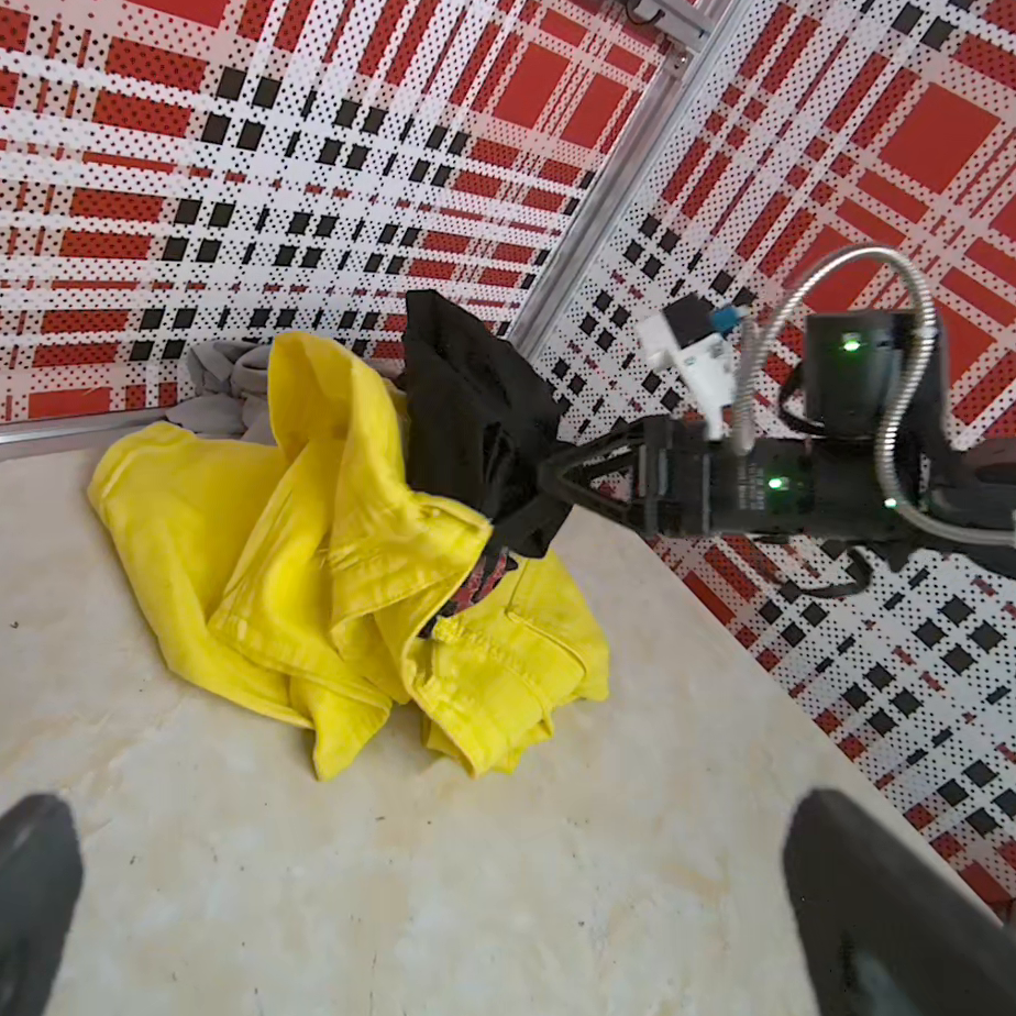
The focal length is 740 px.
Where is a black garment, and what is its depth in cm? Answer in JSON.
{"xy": [485, 413], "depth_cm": 48.5}
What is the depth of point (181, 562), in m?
0.511
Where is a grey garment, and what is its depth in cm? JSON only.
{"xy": [229, 368], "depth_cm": 70.5}
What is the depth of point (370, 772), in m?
0.489
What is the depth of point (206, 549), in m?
0.528
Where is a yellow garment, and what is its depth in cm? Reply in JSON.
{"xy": [287, 551], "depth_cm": 47.9}
